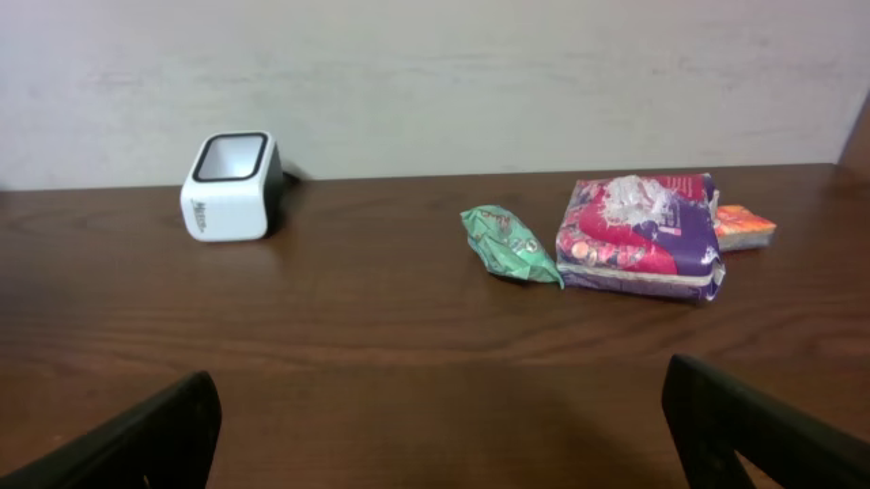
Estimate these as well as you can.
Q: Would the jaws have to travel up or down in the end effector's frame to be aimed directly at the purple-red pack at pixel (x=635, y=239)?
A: down
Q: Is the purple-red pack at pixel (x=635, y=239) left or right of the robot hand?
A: right
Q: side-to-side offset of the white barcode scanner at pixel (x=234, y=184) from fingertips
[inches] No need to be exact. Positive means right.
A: -8
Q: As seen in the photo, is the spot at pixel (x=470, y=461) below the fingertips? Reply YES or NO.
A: YES.
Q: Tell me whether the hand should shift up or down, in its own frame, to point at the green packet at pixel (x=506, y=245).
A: down
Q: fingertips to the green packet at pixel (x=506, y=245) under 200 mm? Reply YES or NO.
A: NO.
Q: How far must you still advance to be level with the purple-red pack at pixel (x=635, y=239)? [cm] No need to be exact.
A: 26
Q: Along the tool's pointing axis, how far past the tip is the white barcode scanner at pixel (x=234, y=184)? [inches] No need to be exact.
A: 14
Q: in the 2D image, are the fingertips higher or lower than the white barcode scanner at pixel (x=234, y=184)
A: Lower.
